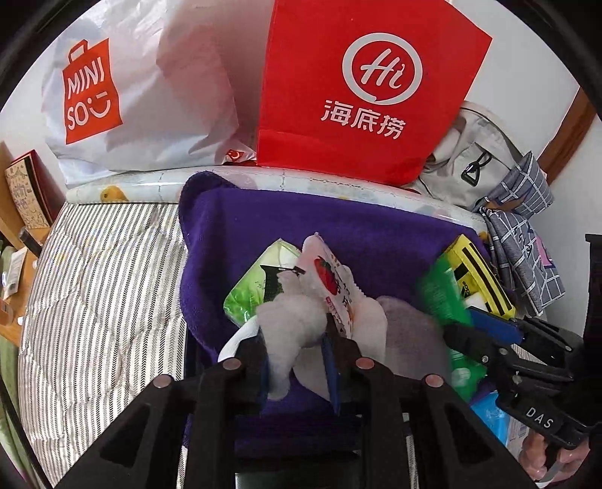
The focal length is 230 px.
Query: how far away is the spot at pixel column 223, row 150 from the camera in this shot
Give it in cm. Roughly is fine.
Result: 24 centimetres
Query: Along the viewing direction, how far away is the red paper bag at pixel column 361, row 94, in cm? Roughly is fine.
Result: 18 centimetres
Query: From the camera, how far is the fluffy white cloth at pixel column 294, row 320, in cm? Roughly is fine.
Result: 10 centimetres
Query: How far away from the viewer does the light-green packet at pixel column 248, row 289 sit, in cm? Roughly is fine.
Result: 16 centimetres
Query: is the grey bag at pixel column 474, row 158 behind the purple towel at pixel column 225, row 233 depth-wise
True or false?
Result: True
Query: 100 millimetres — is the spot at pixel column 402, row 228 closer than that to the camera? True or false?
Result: False
